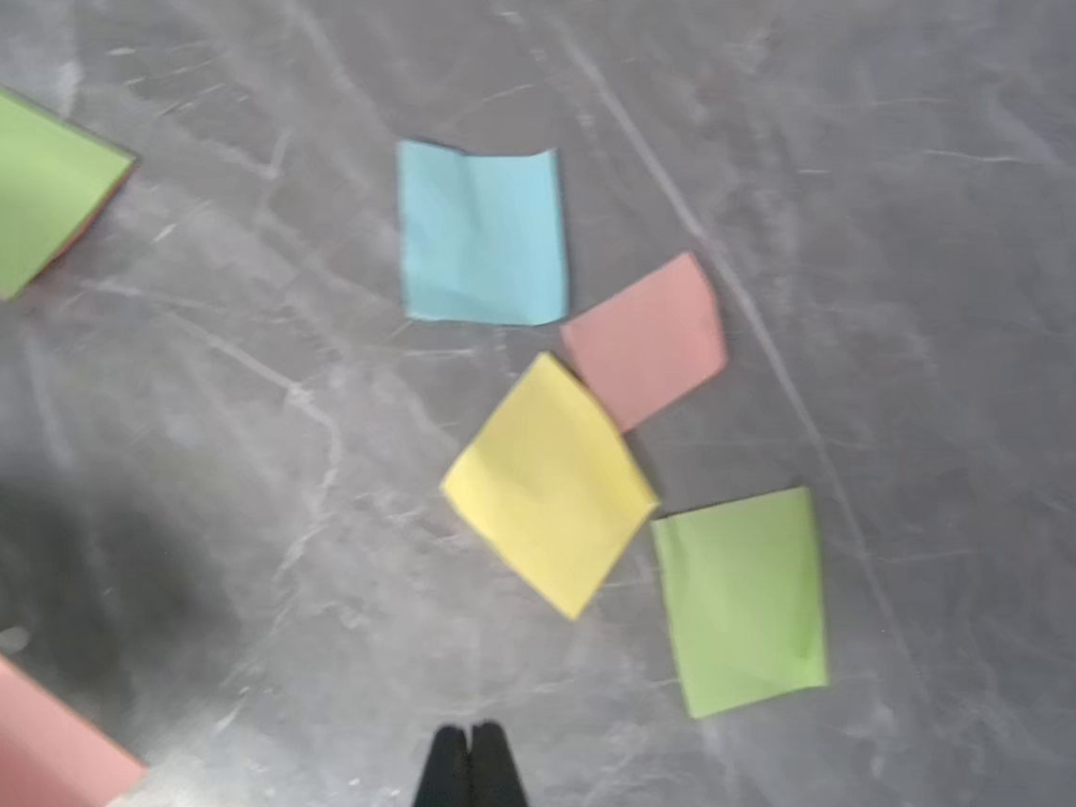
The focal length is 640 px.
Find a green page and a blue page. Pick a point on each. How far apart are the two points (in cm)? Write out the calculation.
Green page: pixel (15, 178), depth ~ 27.5 cm
Blue page: pixel (475, 206), depth ~ 29.1 cm
Difference across the image ~ 20.1 cm
Depth difference = 29.1 - 27.5 = 1.6 cm
Distance = sqrt(difference across the image**2 + depth difference**2) = sqrt(20.1**2 + 1.6**2) = 20.2 cm
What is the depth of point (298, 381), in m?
0.273
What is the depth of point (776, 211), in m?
0.302
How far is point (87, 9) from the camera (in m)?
0.298
